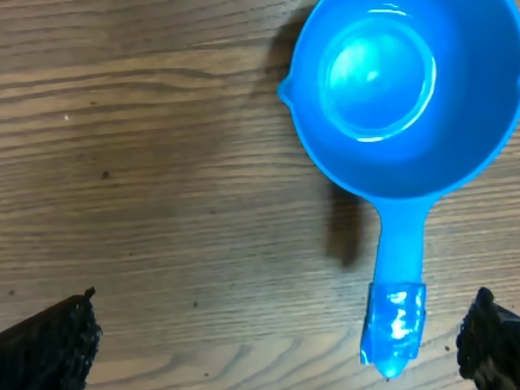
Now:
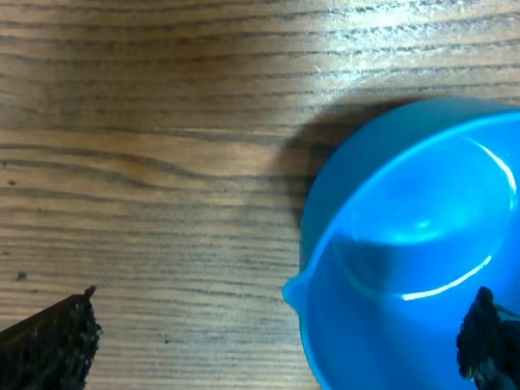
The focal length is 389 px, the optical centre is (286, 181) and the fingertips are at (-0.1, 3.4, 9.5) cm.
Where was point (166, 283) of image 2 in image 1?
[206, 163]
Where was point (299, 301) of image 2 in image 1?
[291, 98]
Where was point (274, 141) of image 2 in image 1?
[263, 41]
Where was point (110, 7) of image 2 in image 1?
out of view
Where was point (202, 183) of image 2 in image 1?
[219, 80]
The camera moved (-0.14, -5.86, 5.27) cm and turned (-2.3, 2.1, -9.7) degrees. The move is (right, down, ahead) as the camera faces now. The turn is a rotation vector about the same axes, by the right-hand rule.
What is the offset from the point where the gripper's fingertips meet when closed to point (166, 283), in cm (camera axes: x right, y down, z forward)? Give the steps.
Same point in image 1: (206, 163)
Lens distortion: small
Without the rotation = (206, 163) rotated by (2.3, -2.1, 9.7) degrees = (196, 133)
Disparity in y = 133 − 283 = -150 px
Pixels from centre = 133 − 181 = -48 px
Depth = (focal length × move down − pixels from centre × move ahead) / disparity = (389 × (-5.86) − (-48) × 5.27) / (-150) = (-2279.54 − (-252.96)) / (-150) = -2026.58 / (-150) = 13.5 cm
Right of the camera = (x − centre x) × depth / focal length = (166 − 286) × 13.5 / 389 = -4.2 cm
Down from the camera = (y − centre y) × depth / focal length = (283 − 181) × 13.5 / 389 = 3.5 cm
From the fingertips = (right, down, depth) − fingertips = (-4.2, 3.5, 13.5) − (-0.1, 3.4, 9.5) = (-4.1, 0.1, 4.0) cm
Between the fingers? no
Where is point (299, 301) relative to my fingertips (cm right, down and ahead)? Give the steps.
Same point in image 1: (291, 98)
Lens distortion: small
Without the rotation = (291, 98) rotated by (2.3, -2.1, 9.7) degrees = (292, 82)
Disparity in y = 82 − 301 = -219 px
Pixels from centre = 82 − 181 = -99 px
Depth = (focal length × move down − pixels from centre × move ahead) / disparity = (389 × (-5.86) − (-99) × 5.27) / (-219) = (-2279.54 − (-521.73)) / (-219) = -1757.81 / (-219) = 8.0 cm
Right of the camera = (x − centre x) × depth / focal length = (299 − 286) × 8.0 / 389 = 0.3 cm
Down from the camera = (y − centre y) × depth / focal length = (301 − 181) × 8.0 / 389 = 2.5 cm
From the fingertips = (right, down, depth) − fingertips = (0.3, 2.5, 8.0) − (-0.1, 3.4, 9.5) = (0.4, -0.9, -1.5) cm
Between the fingers? maybe
